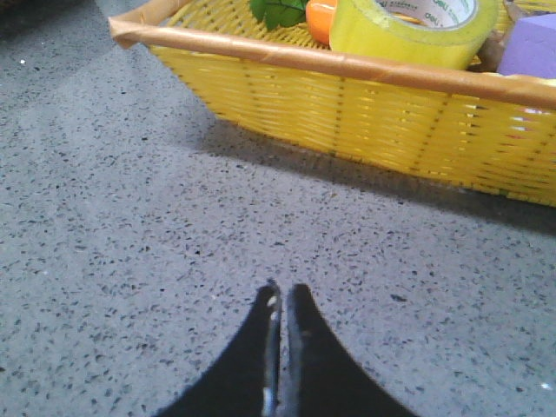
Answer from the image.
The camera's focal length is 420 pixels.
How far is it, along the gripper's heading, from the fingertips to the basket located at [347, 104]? 100mm.
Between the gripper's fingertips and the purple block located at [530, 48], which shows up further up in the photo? In the photo, the purple block located at [530, 48] appears further up.
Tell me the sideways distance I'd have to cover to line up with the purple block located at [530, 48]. Best guess: 169mm to the right.
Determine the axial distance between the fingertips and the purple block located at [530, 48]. 203mm in the pointing direction.
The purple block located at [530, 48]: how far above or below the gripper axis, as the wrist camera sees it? Jog 65mm up.
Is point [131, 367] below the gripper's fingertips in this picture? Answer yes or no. Yes.
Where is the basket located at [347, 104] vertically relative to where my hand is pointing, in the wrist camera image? The basket located at [347, 104] is 43mm up.
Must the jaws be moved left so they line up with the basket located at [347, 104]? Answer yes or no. no
